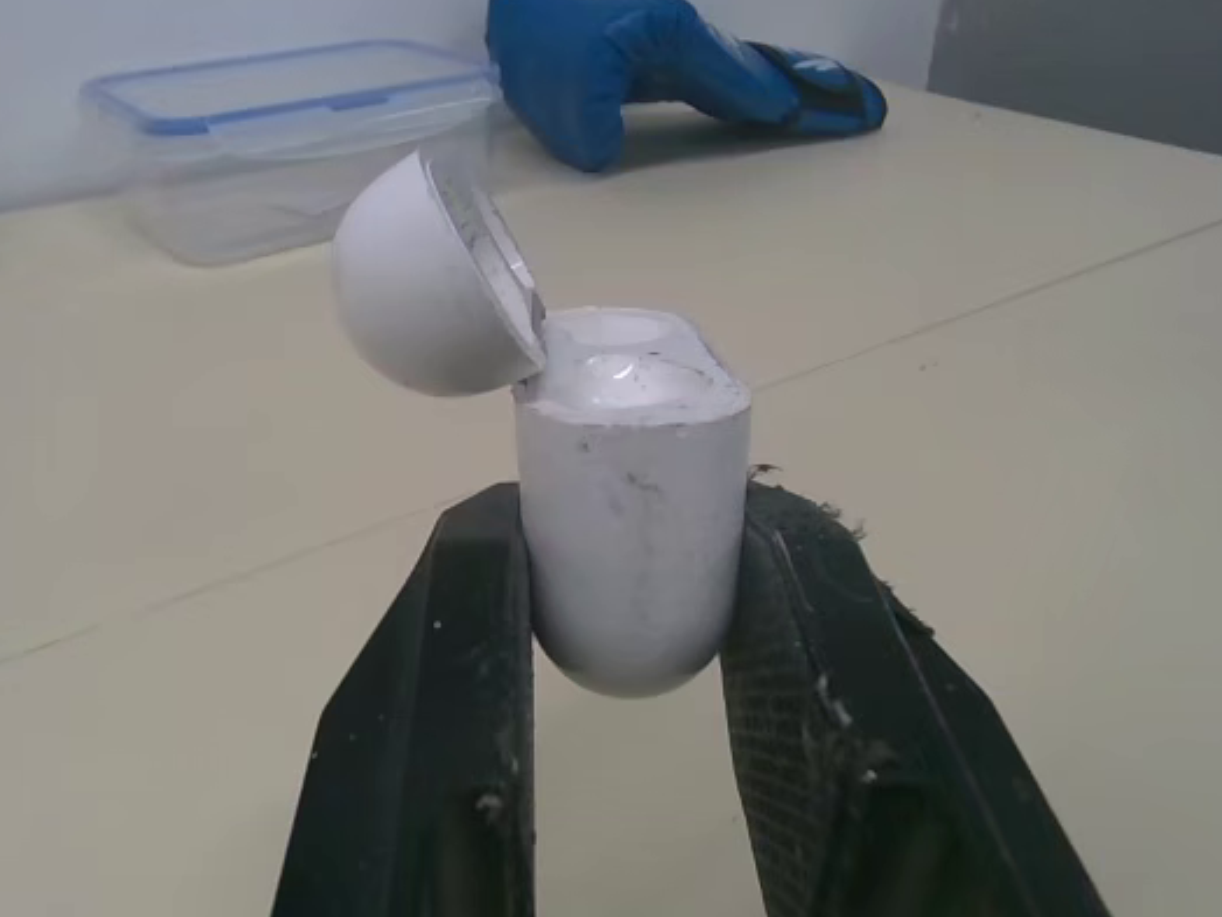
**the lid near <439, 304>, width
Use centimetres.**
around 1.7cm

